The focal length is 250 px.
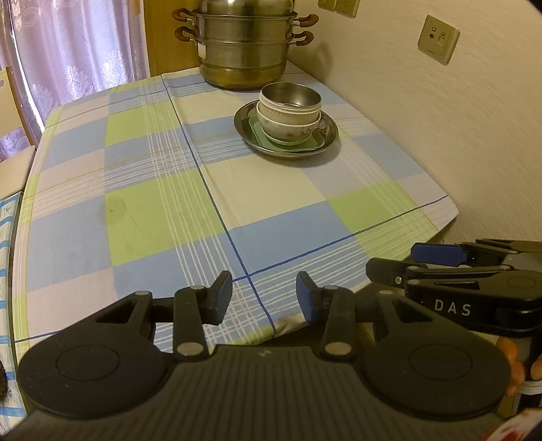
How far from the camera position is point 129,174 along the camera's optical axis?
420 mm

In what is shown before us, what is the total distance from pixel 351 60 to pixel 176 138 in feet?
1.720

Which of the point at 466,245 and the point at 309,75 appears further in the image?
the point at 309,75

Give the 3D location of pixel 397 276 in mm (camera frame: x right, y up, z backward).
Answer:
(96, -44, -161)

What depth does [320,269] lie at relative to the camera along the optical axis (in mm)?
343

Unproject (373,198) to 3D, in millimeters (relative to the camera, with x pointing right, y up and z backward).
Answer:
(201, 31, -435)

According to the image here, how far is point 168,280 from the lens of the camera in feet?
1.025

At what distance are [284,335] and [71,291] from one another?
12.17 inches

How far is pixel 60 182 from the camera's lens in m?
0.390

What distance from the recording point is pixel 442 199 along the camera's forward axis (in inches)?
18.01

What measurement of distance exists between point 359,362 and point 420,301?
0.289 feet

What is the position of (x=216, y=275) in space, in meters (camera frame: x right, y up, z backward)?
(-0.063, -0.079, -0.326)

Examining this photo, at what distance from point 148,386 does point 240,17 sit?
2.145ft

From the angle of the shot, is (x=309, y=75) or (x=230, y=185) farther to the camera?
(x=309, y=75)

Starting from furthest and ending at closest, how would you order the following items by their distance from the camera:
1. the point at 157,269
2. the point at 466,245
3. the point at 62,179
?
the point at 62,179 > the point at 157,269 > the point at 466,245

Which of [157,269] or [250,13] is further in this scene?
[250,13]

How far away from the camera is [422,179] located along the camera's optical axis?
48.6 centimetres

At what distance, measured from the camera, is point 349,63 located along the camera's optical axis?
604 mm

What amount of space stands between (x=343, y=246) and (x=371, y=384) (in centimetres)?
33.7

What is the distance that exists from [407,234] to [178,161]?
0.438 metres

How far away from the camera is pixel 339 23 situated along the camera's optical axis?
0.560 metres

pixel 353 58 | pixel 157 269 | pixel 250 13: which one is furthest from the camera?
pixel 353 58

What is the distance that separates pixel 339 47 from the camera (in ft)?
1.994
